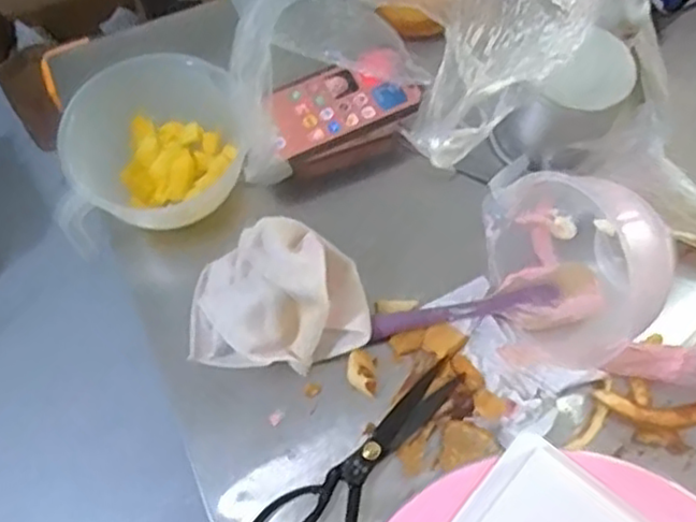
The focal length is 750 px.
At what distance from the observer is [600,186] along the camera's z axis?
0.564 metres

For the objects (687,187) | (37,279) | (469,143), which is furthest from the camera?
(37,279)

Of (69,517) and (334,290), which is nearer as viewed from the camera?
(334,290)

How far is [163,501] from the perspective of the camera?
156.0cm

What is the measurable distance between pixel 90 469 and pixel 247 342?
1.116m

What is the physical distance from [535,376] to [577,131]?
0.222 metres

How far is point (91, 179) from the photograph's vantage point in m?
0.630

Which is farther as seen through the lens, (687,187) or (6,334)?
(6,334)

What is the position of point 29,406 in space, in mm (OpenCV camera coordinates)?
(-653, 299, 1528)

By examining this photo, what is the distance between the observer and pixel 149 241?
733 mm

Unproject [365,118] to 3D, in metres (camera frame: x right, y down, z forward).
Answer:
(0.016, -0.132, 0.701)

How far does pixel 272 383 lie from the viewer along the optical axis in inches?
24.87

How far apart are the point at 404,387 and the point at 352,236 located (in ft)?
0.738

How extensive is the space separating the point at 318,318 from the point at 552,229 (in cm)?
22.5

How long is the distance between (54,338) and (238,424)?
1.027 metres

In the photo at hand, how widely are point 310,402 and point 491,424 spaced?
5.84 inches

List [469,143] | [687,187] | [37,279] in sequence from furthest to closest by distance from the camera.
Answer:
[37,279]
[687,187]
[469,143]

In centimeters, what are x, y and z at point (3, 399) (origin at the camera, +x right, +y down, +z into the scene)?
(-70.0, 28.1, 151.3)

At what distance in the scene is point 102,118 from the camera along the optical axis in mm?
655

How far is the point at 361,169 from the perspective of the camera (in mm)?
776

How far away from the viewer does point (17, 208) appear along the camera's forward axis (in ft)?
5.383

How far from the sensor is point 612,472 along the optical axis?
496 mm

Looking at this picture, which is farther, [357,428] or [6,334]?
[6,334]
